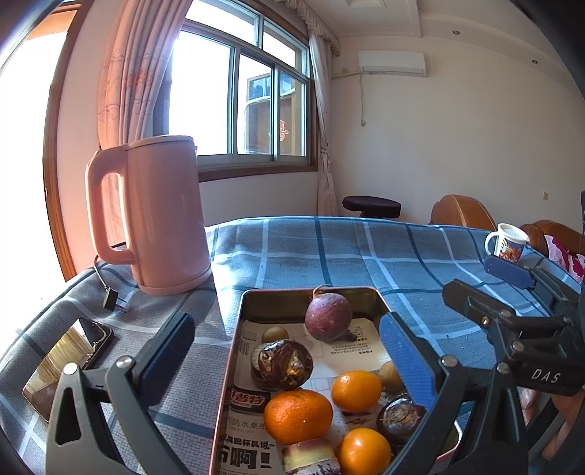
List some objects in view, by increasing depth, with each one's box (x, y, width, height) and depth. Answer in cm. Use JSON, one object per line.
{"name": "dark brown round snack", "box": [377, 393, 49, 53], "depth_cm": 10.8}
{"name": "orange citrus fruit", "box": [263, 389, 70, 56], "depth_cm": 10.9}
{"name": "orange citrus fruit", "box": [331, 370, 51, 43], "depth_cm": 13.4}
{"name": "dark brown round snack", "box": [258, 339, 55, 51], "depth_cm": 14.0}
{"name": "small brown round fruit", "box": [378, 361, 26, 32], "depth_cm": 15.4}
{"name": "red onion", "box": [305, 286, 47, 56], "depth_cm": 20.1}
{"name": "small brown round fruit", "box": [261, 326, 28, 17], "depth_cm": 21.6}
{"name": "black power plug", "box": [93, 243, 33, 69], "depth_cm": 22.4}
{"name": "metal tray", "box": [208, 287, 254, 188], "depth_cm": 24.5}
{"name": "pink electric kettle", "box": [86, 136, 125, 160], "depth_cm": 28.9}
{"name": "black stool", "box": [342, 195, 59, 23], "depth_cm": 198.2}

